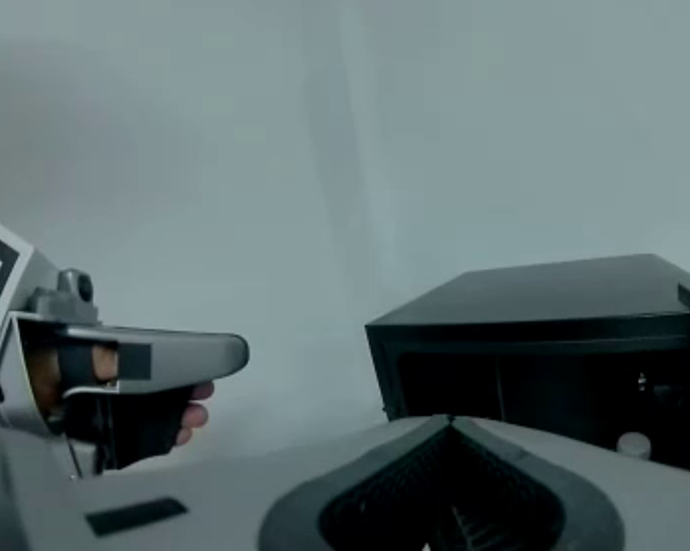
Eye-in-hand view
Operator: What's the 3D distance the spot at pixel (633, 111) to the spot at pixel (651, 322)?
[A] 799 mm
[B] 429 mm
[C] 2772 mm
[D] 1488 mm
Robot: [B]
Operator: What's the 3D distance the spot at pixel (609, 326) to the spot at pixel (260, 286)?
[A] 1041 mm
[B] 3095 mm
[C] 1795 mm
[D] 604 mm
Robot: [D]
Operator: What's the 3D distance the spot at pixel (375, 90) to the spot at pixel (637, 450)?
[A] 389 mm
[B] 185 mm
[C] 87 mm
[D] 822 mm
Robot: [D]
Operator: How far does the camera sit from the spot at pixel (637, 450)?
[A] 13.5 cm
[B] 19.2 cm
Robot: [B]
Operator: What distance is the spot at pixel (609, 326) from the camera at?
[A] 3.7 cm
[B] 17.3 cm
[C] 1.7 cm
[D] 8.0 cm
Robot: [B]
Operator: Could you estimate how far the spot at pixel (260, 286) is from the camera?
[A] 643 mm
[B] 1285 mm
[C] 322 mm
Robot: [A]
